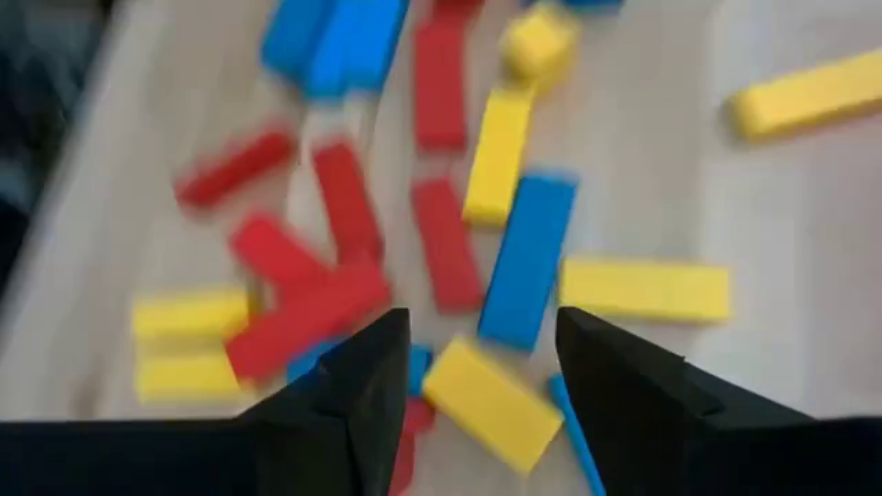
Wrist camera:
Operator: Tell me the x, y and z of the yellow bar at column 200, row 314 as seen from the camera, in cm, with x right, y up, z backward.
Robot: (-13.5, -3.6, -24.6)
